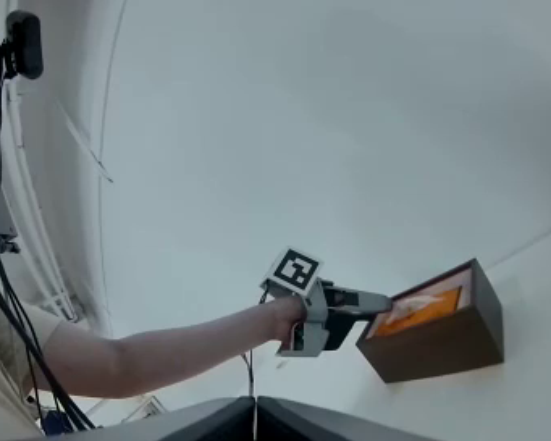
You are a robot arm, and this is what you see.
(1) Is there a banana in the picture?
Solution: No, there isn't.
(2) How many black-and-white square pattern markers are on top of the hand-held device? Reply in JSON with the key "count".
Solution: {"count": 1}
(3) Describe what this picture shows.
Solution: A person's bare arm reaches out with a hand-held gripper bearing a black-and-white square marker, its tip at a dark open box with something orange inside, against a plain pale background.
(4) Find the depth of the container at (450, 341). Answer in a sentence.
Solution: Seen from the camera, the container at (450, 341) lies at a depth of 0.9 ft.
